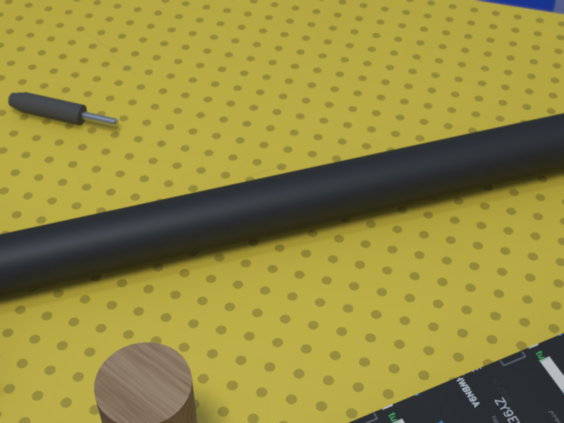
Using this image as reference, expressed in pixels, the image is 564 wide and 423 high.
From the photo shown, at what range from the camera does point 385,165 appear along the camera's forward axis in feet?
1.36

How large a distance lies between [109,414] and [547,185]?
0.23 m

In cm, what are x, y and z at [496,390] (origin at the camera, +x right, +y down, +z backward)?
(7.7, 6.4, -35.2)

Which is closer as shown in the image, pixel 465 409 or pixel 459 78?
pixel 465 409

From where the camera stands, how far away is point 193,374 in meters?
0.38

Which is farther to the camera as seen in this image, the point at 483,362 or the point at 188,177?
the point at 188,177

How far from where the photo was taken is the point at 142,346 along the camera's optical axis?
320 millimetres

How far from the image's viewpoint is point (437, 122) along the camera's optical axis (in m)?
0.47

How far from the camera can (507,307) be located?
399 mm

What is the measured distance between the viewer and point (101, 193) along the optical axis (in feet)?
1.44

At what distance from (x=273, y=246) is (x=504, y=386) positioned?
11.7 cm

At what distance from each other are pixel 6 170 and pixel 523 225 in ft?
0.76

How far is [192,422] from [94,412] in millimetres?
61

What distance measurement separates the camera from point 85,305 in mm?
399

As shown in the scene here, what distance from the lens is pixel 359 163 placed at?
417 mm

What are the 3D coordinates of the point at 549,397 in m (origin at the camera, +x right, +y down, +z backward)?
(0.095, 0.066, -0.350)
